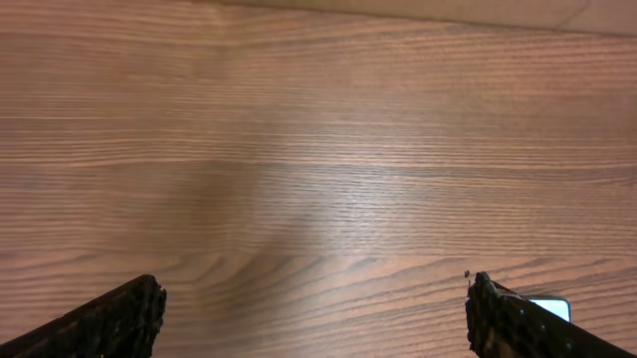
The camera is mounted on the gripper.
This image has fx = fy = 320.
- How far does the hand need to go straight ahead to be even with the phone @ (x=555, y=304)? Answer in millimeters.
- 165 millimeters
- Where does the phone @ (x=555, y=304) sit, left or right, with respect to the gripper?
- right
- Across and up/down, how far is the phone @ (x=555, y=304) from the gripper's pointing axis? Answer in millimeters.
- 240 millimeters right, 185 millimeters down
